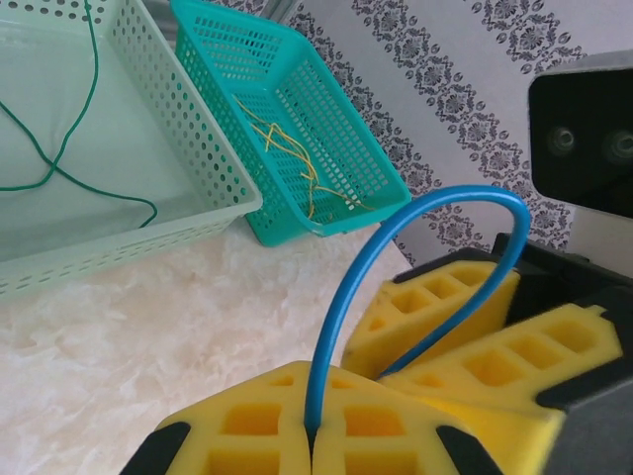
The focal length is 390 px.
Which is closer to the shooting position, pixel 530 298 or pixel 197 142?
pixel 530 298

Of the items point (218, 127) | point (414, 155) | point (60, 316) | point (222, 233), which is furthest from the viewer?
point (414, 155)

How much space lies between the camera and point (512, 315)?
12.7 centimetres

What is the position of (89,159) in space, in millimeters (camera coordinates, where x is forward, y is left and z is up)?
(400, 228, 84)

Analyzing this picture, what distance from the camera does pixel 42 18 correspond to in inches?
17.16

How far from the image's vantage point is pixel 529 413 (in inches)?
2.99

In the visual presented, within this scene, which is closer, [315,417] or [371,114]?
[315,417]

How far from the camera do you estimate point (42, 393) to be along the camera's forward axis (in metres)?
0.282

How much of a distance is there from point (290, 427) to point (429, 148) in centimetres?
68.3

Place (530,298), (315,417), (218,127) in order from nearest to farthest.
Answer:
(315,417) < (530,298) < (218,127)

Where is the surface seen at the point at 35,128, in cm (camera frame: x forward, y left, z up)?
(38.0, 27.1, 11.1)

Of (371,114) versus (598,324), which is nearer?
(598,324)

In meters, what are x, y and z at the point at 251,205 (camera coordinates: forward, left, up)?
(0.398, 0.059, 0.036)

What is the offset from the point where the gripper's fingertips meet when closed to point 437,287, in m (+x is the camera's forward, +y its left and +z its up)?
(0.034, -0.041, 0.019)

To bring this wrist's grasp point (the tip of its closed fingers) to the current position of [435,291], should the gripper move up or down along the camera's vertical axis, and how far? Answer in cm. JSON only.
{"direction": "up", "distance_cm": 1.8}

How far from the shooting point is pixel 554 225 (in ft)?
2.025

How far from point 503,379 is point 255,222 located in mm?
411

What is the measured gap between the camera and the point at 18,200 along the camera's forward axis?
337 mm

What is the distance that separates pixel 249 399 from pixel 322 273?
467 millimetres

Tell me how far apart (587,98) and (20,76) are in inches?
19.36

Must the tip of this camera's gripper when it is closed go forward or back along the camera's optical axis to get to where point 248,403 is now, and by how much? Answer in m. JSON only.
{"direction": "back", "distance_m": 0.022}

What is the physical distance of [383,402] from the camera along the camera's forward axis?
0.237 ft

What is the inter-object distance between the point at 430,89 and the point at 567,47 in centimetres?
19.4

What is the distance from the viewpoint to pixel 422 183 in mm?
711

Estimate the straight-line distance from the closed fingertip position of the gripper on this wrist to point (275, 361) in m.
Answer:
0.343

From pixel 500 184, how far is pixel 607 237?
56.1 cm

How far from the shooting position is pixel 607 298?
4.12 inches
